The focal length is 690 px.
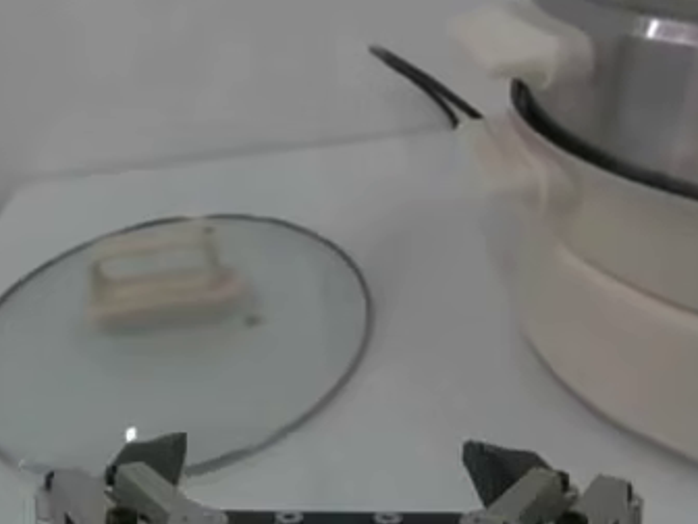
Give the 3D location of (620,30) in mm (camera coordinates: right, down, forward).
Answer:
(102, -87, 270)

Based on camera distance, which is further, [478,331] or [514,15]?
[478,331]

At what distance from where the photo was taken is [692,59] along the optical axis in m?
0.253

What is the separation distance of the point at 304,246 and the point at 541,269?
19.8 cm

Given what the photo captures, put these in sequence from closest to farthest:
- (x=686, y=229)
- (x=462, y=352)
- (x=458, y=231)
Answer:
(x=686, y=229), (x=462, y=352), (x=458, y=231)

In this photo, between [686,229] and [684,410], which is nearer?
[686,229]

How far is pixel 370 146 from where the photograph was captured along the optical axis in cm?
65.8

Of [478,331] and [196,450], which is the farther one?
[478,331]

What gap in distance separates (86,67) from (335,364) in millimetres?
386

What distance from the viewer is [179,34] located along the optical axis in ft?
1.969

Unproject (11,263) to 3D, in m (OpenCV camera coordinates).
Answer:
(-0.272, 0.001, 0.529)

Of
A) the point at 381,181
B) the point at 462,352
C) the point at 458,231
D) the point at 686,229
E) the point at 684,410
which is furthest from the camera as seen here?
the point at 381,181

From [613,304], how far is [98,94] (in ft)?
1.611

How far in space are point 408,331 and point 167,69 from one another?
0.350 meters

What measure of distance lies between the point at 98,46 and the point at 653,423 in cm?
52.5

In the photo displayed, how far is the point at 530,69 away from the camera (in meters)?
0.292

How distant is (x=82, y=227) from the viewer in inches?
22.40

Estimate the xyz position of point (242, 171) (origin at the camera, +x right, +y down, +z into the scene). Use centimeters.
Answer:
(-10.1, -8.3, 63.2)

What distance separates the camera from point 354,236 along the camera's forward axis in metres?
0.524

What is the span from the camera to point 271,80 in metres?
0.631

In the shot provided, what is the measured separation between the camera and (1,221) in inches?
23.44

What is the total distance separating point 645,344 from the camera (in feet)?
1.049

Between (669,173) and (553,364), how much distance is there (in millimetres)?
135
